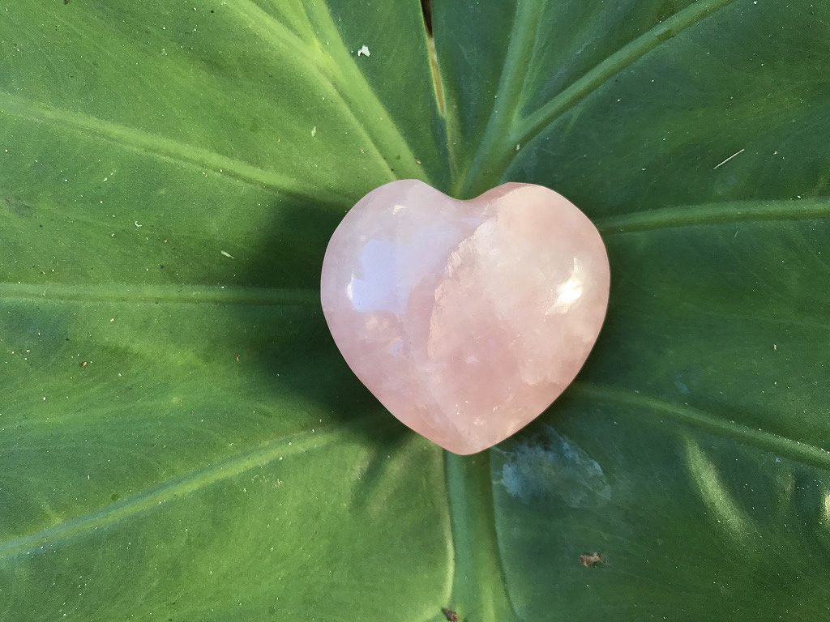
- depth of the pink quartz heart at pixel column 464, row 304
Write numbers in words.
- twenty-one centimetres
- What does the pink quartz heart at pixel column 464, row 304 measure across? Write numbers in words.
- seven centimetres
